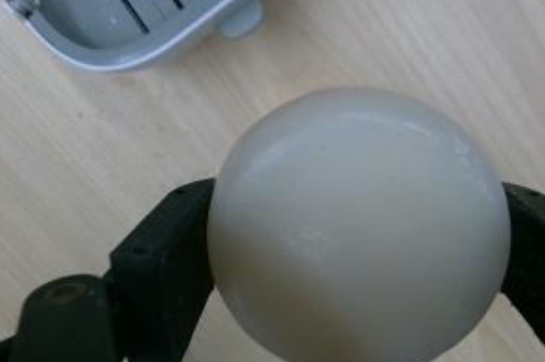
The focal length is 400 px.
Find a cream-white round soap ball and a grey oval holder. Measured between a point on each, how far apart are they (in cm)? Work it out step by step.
Cream-white round soap ball: pixel (359, 216), depth ≈ 7.6 cm
Grey oval holder: pixel (117, 13), depth ≈ 16.6 cm
Difference across the image ≈ 12.0 cm
Depth difference = 16.6 - 7.6 = 9.0 cm
Straight-line distance = sqrt(difference across the image^2 + depth difference^2) = sqrt(12.0^2 + 9.0^2) = 15.0 cm
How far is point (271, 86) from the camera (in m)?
0.198
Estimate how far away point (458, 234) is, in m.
0.077
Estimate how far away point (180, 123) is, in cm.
19.9
